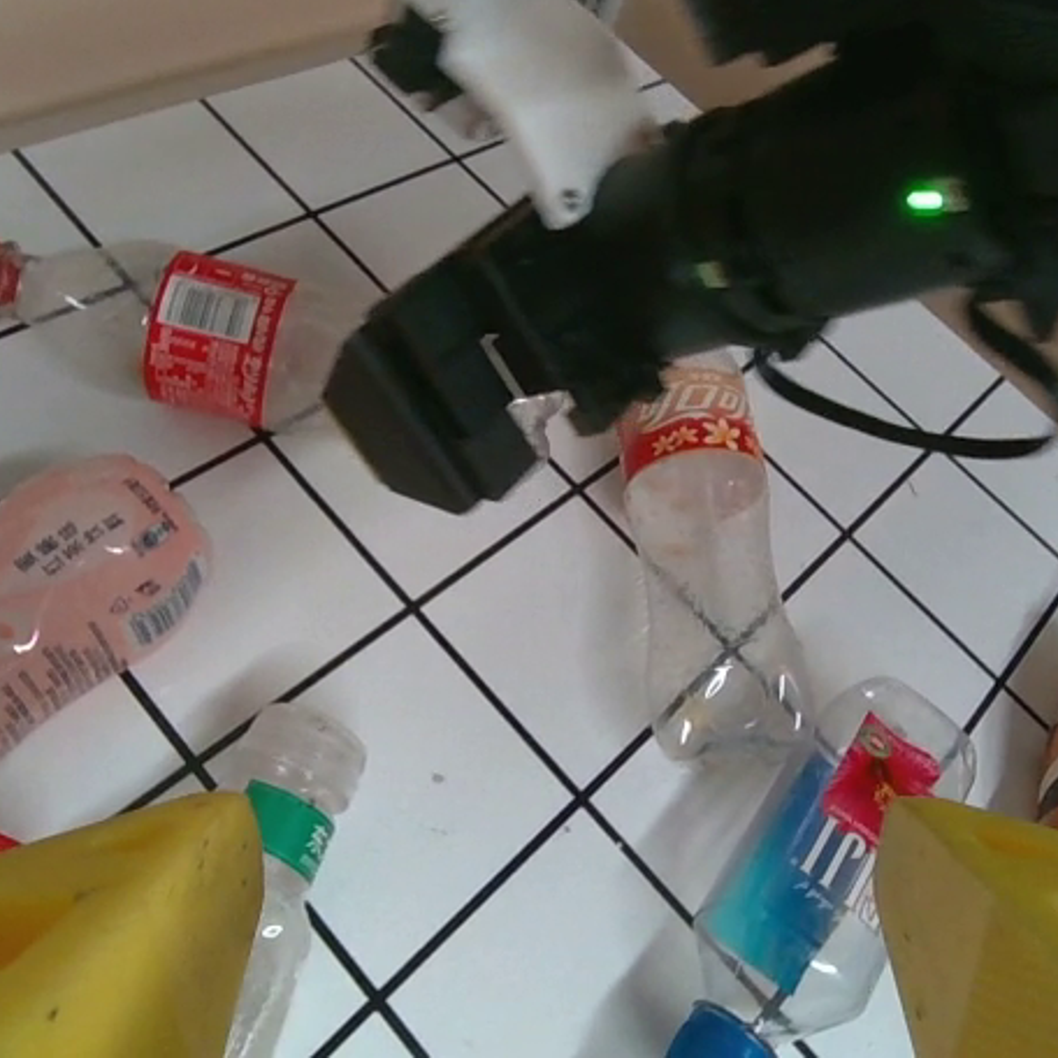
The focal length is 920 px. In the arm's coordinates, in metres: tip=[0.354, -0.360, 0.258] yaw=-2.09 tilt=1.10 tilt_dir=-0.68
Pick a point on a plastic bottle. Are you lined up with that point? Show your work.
Plastic bottle: at (298, 766)
Going straight down, the gripper lands at: (328, 1041)
Offset right in the image: about -0.024 m
Offset up in the image: about 0.070 m
Image right, in the arm's axes = (cos(yaw), sin(yaw)) = (cos(-2.09), sin(-2.09)) = (-0.496, -0.868)
Image up, in the arm's axes = (-sin(yaw), cos(yaw)) = (0.868, -0.496)
Move = offset right * image right + offset up * image up = -0.024 * (-0.496, -0.868) + 0.070 * (0.868, -0.496) = (0.073, -0.014) m
Goal = tip + move = (0.354, -0.360) + (0.073, -0.014) = (0.427, -0.374) m
Distance to move = sqrt(0.073^2 + (-0.014)^2) = 0.074 m
Lined up (within 0.02 m)? 0.074 >= 0.02, so no
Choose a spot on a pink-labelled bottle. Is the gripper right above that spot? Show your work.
Pink-labelled bottle: at (82, 571)
Going straight down, the gripper lands at: (328, 1041)
Offset right in the image: about -0.099 m
Offset up in the image: about 0.119 m
Image right, in the arm's axes = (cos(yaw), sin(yaw)) = (cos(-2.09), sin(-2.09)) = (-0.496, -0.868)
Image up, in the arm's axes = (-sin(yaw), cos(yaw)) = (0.868, -0.496)
Move = offset right * image right + offset up * image up = -0.099 * (-0.496, -0.868) + 0.119 * (0.868, -0.496) = (0.152, 0.027) m
Goal = tip + move = (0.354, -0.360) + (0.152, 0.027) = (0.506, -0.333) m
Distance to move = sqrt(0.152^2 + 0.027^2) = 0.154 m
Lined up (within 0.02 m)? 0.154 >= 0.02, so no
